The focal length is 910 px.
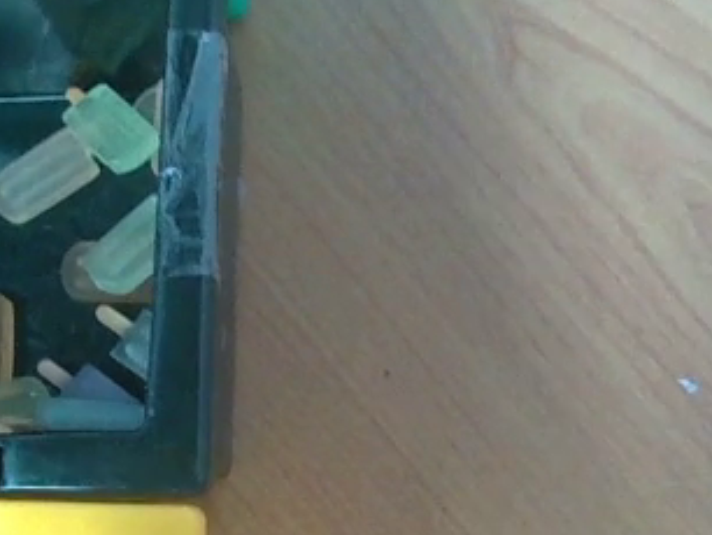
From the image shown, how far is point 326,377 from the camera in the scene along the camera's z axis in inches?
8.51

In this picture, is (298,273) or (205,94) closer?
(205,94)

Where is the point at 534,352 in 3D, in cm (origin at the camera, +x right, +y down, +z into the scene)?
(4.1, 2.0, 21.6)

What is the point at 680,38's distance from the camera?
24.0 cm

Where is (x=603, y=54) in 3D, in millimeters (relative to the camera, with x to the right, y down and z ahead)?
(63, -54, 239)

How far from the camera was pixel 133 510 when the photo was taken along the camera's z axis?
0.130m

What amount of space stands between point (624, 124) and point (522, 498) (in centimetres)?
9.6

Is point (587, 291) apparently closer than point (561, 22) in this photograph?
Yes

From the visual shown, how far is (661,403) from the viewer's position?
0.211 m

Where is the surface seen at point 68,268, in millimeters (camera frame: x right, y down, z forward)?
(-70, 0, 220)

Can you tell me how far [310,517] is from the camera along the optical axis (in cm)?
20.6

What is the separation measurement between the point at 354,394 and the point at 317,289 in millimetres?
28

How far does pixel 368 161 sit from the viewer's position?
0.767 feet

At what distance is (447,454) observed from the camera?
209mm

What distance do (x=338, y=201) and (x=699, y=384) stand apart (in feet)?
0.312

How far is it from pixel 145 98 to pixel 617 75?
12.0cm

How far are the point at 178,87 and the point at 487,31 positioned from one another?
4.59 inches

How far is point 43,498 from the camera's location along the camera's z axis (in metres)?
0.133

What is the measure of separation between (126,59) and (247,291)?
0.065m

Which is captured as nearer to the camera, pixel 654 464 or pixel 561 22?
pixel 654 464

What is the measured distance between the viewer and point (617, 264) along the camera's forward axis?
0.727 feet

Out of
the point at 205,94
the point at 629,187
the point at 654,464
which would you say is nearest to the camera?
the point at 205,94

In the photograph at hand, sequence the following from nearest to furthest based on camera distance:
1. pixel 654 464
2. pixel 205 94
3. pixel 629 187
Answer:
pixel 205 94 → pixel 654 464 → pixel 629 187
